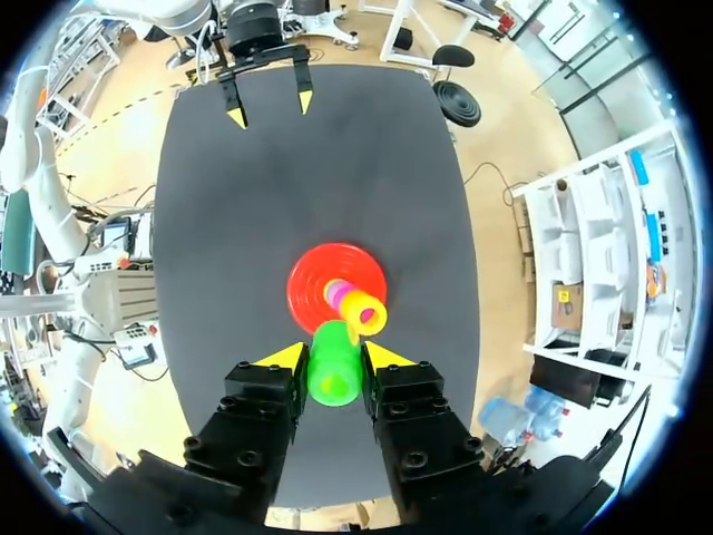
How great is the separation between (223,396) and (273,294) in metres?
0.247

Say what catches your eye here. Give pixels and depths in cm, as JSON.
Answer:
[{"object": "green cylinder", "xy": [332, 363], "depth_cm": 9.6}]

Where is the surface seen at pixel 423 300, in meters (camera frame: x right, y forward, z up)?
(0.152, 0.423, -0.075)

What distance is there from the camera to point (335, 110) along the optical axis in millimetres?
431

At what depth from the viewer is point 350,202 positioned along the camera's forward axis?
0.422 metres

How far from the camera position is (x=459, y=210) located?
441mm

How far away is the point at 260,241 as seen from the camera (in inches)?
15.88

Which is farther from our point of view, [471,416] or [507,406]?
[507,406]

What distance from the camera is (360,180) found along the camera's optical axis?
0.426 metres

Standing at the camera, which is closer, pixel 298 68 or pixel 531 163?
pixel 298 68

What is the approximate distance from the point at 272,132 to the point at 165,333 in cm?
47.6

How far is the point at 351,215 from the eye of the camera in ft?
1.380

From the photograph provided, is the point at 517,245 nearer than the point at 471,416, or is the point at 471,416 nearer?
the point at 471,416

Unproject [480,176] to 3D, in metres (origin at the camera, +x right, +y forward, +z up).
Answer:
(0.877, 1.253, 0.536)

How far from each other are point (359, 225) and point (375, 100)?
0.302 meters

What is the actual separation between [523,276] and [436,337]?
4.325ft

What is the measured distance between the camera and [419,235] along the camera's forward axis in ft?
1.410

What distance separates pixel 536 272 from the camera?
113.5cm
